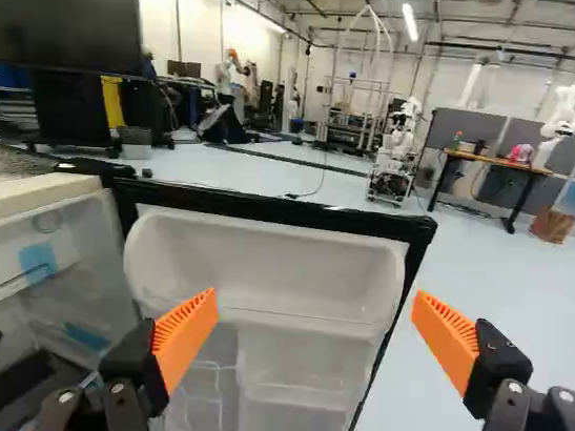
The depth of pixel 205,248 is 38.1 centimeters.
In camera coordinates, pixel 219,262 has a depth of 38.5 centimeters.
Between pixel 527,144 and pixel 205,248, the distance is 365.1 centimeters.
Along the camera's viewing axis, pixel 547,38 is 523.4 centimeters out.
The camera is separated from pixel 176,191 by 36.4 centimeters.
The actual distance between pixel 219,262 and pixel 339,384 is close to 30.0 centimeters.
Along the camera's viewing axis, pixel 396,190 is 297.9 centimeters out.
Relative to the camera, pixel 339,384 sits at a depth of 41.1 centimeters.
